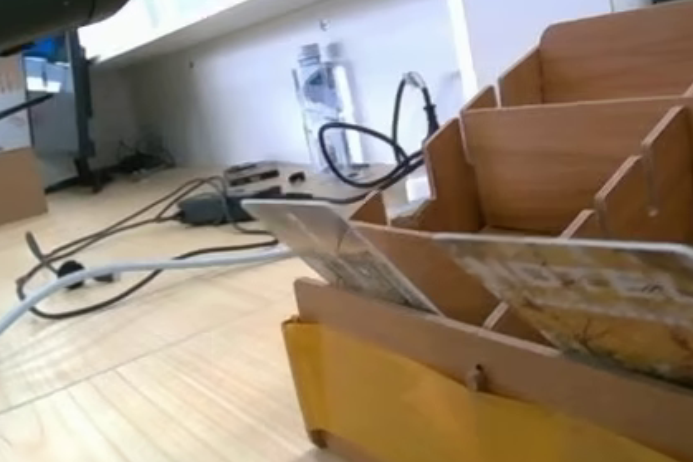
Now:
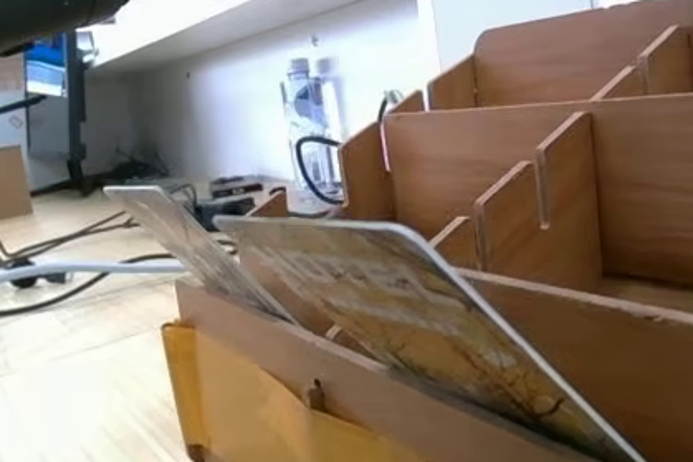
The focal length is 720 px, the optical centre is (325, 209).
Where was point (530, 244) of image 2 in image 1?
[641, 230]
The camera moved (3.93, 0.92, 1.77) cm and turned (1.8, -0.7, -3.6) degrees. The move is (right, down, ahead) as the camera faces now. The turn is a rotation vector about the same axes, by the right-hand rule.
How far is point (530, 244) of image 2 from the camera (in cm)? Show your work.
Match in image 1: (641, 230)
Lens distortion: small
With the camera's turn undone = (641, 230) rotated by (-1.8, 0.7, 3.6) degrees = (649, 273)
Disparity in x = 649 - 530 = 119 px
Pixels from centre = 649 - 325 = 324 px
Depth = (focal length * move right - pixels from centre * move ahead) / disparity = (720 * 3.93 - 324 * 1.77) / 119 = (2829.6 - 573.48) / 119 = 2256.12 / 119 = 19.0 cm
